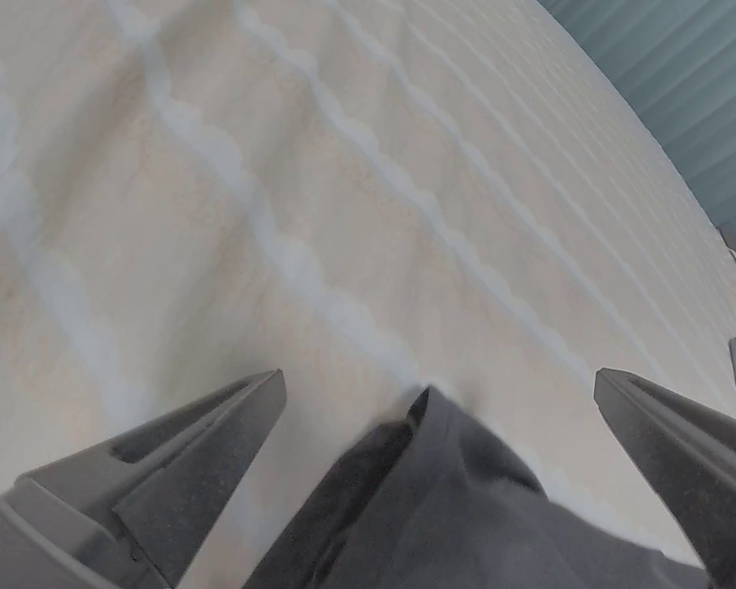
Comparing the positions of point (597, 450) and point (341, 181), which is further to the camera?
point (597, 450)

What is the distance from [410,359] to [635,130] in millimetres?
931

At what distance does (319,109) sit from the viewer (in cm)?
16.6

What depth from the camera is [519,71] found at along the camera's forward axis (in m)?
0.340

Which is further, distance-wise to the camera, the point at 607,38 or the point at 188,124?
the point at 607,38

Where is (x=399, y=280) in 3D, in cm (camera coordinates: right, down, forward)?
(1.4, -0.6, 15.7)

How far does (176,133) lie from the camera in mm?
126

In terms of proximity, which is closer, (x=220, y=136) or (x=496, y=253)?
(x=220, y=136)

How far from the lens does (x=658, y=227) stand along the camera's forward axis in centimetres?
40.5

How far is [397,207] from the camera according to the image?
0.558ft

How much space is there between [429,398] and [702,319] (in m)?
0.544

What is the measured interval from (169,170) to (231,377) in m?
0.080

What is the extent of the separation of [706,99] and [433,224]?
1566mm

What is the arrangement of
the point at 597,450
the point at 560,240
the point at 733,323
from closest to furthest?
the point at 597,450 < the point at 560,240 < the point at 733,323

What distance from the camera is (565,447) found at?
171 millimetres

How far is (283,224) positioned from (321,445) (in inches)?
3.38

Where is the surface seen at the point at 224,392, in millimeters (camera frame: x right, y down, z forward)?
(-38, 27, 89)

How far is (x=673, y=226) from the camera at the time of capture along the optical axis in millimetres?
466

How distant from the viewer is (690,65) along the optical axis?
0.713m

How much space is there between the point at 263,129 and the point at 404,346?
11.6 cm

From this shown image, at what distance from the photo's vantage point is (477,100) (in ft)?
0.830

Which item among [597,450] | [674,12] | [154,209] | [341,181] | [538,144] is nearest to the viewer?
[154,209]

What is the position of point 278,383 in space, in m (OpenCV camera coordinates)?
(-0.028, 0.028, 0.108)
